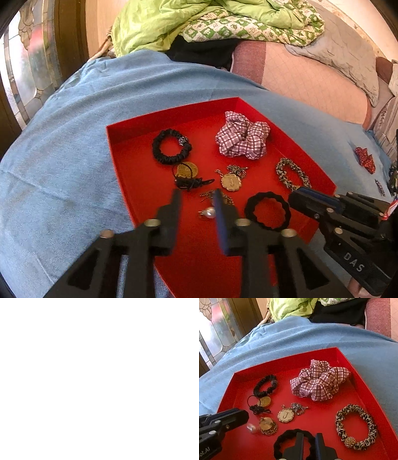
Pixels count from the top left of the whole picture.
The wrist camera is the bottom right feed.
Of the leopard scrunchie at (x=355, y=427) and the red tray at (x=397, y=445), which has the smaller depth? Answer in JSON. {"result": "red tray"}
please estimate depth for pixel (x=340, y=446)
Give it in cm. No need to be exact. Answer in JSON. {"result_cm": 13}
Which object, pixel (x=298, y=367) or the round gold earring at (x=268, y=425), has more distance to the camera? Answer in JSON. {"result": "pixel (x=298, y=367)"}
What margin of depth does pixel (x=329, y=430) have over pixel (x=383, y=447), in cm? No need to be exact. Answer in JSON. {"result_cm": 4}
